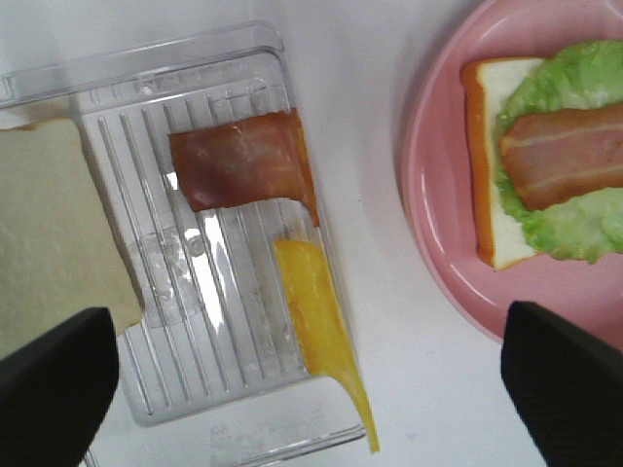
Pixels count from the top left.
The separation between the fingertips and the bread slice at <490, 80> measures 7 in.
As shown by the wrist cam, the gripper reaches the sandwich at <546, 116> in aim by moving up.
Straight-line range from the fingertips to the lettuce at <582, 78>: 8 in.
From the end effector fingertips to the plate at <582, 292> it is 9 in.
